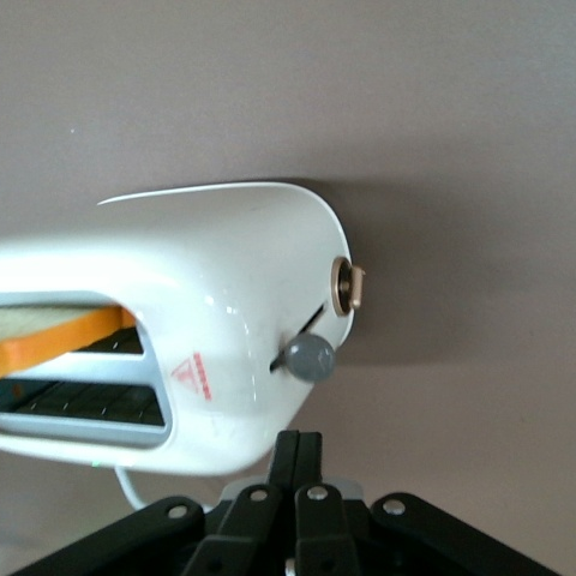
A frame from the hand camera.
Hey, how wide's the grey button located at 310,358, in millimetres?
Maybe 23 millimetres.
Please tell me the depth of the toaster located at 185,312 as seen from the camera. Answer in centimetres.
Its depth is about 19.9 centimetres.
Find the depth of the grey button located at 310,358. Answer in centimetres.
The camera is 20.6 centimetres from the grey button located at 310,358.
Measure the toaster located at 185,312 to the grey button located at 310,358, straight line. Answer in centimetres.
That's roughly 5.8 centimetres.
